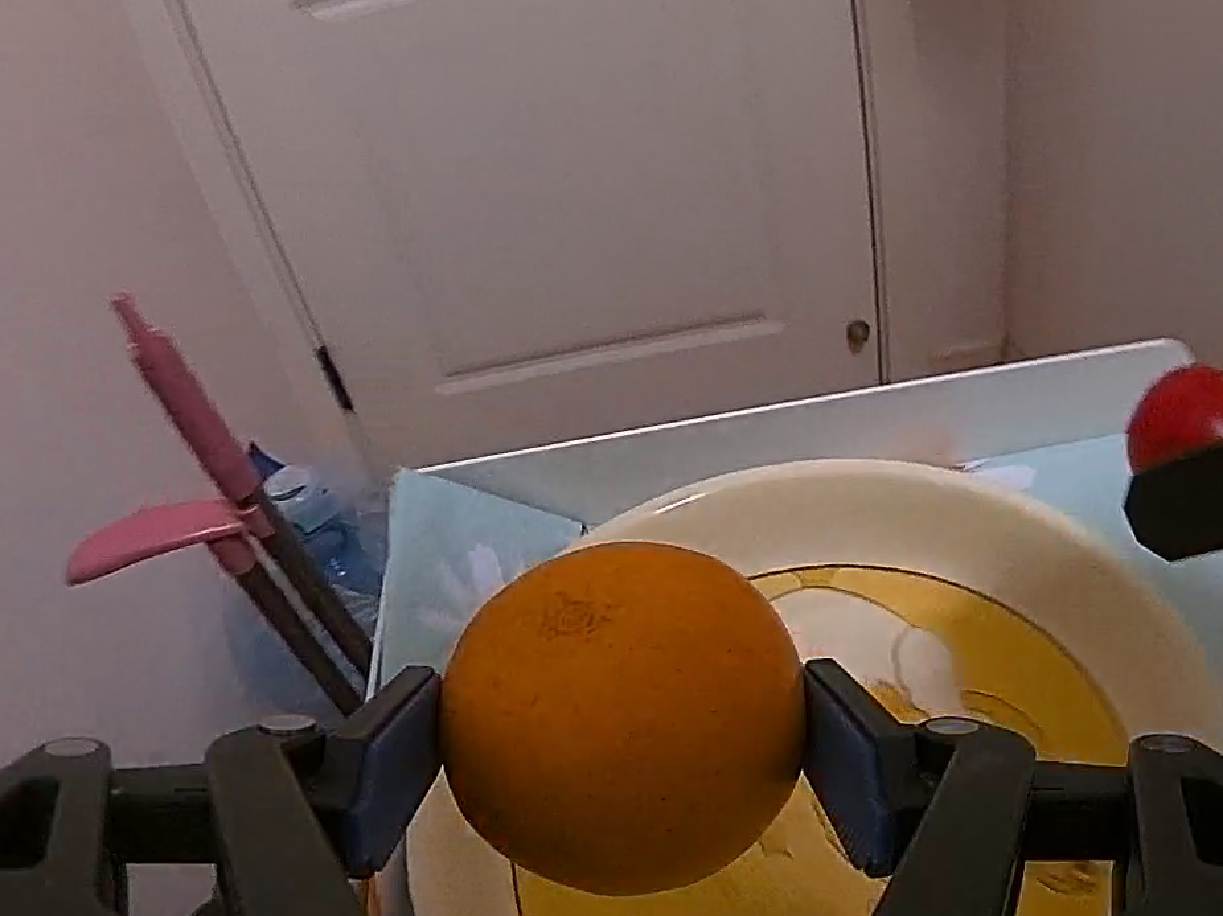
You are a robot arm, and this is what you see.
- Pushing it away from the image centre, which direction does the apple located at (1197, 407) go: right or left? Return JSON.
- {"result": "right"}
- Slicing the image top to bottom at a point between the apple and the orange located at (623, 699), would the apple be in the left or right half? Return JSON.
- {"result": "right"}
